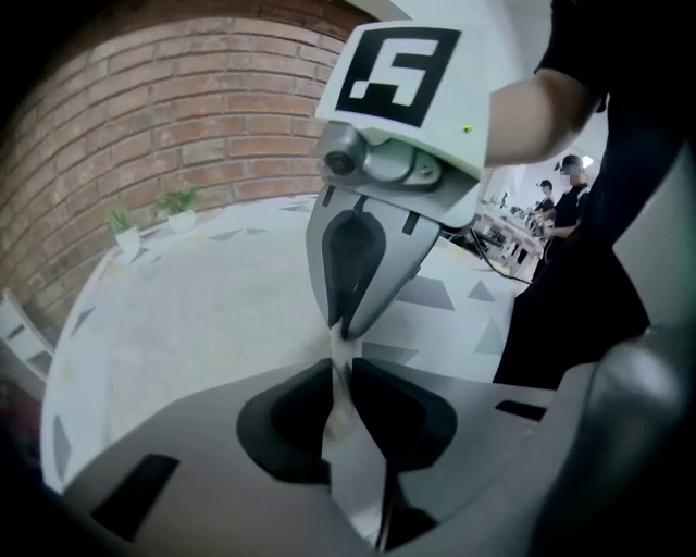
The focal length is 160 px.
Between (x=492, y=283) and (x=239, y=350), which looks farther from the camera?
(x=492, y=283)

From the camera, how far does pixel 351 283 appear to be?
0.493 ft

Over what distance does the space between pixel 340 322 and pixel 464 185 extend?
137 millimetres

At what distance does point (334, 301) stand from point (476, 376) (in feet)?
0.504

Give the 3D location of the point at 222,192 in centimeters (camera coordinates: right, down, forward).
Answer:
(-33.5, -23.8, 35.5)

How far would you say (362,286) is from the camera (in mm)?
119

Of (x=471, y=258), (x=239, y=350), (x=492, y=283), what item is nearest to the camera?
(x=239, y=350)

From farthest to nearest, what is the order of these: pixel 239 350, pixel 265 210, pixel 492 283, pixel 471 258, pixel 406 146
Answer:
pixel 265 210 > pixel 471 258 > pixel 492 283 > pixel 239 350 > pixel 406 146

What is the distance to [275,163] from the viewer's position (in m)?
0.396

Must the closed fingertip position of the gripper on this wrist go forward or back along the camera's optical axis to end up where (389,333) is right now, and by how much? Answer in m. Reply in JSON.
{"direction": "forward", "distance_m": 0.041}

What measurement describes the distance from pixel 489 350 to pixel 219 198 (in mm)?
629

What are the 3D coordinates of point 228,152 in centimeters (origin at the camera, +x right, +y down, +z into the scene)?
(-29.9, -32.5, 30.6)

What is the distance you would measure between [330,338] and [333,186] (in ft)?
0.431

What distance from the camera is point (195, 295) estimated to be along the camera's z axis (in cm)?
15.5

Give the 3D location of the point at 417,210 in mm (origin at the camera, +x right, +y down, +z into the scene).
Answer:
(48, -45, 99)

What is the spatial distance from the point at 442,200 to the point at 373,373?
0.354 feet

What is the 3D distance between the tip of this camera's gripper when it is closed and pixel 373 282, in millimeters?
53

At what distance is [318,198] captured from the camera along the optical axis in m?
0.132

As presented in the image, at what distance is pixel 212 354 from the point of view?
11.2 centimetres

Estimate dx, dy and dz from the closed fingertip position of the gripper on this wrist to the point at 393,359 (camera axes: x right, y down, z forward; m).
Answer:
(0.034, 0.017, 0.021)

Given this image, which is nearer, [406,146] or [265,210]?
[406,146]

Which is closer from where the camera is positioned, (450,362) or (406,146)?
(406,146)

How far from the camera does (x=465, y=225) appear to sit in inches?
3.49

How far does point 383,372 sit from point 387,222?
93 mm

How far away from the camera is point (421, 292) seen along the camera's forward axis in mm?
201

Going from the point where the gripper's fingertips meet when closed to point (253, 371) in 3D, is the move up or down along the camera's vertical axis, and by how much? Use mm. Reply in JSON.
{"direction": "down", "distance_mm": 20}

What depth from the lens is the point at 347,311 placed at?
0.421 feet
